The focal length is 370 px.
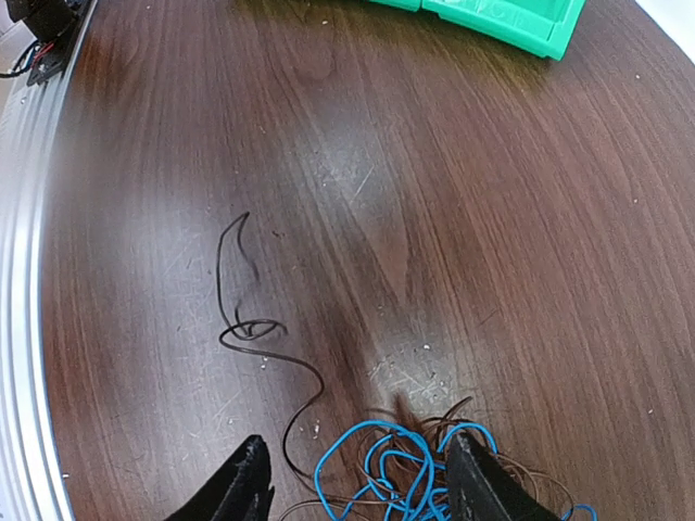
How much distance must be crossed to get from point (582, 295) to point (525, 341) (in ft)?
0.165

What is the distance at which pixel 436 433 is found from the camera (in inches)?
7.13

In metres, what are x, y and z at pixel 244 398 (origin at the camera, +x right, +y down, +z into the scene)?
(-0.061, 0.080, 0.193)

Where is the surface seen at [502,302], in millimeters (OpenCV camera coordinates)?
(86, 25, 201)

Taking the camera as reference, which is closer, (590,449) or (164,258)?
(590,449)

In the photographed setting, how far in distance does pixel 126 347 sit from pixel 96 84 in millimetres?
282

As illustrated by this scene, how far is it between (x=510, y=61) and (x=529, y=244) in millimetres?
165

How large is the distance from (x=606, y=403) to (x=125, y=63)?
19.70 inches

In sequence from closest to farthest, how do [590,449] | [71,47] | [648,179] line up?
[590,449] < [648,179] < [71,47]

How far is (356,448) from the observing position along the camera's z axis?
18.1 centimetres

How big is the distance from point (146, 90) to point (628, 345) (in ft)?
1.407

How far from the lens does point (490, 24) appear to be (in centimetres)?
23.6

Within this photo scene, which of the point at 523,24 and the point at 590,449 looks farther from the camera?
the point at 523,24

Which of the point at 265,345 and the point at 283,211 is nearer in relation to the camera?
the point at 265,345

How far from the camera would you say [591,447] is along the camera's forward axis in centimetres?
16.9

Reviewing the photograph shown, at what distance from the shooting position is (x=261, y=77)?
26.5 centimetres

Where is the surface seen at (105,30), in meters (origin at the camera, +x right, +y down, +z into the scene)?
(-0.307, -0.282, 0.324)

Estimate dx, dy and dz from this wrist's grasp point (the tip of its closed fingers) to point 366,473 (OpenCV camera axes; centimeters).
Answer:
(0.6, 6.1, 8.3)

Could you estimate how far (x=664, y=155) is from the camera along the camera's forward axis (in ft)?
0.738

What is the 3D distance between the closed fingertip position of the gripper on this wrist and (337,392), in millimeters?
102

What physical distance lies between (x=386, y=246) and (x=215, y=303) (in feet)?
0.353

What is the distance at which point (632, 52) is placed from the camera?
26.4 cm

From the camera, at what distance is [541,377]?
7.30 inches

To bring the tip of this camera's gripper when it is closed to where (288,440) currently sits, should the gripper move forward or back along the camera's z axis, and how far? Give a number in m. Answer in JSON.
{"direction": "forward", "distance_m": 0.093}

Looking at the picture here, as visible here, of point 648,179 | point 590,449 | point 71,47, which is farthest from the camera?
point 71,47

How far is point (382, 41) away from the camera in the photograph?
270mm

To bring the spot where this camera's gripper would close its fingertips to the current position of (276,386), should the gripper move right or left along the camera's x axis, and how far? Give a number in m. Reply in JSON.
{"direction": "left", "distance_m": 0.044}
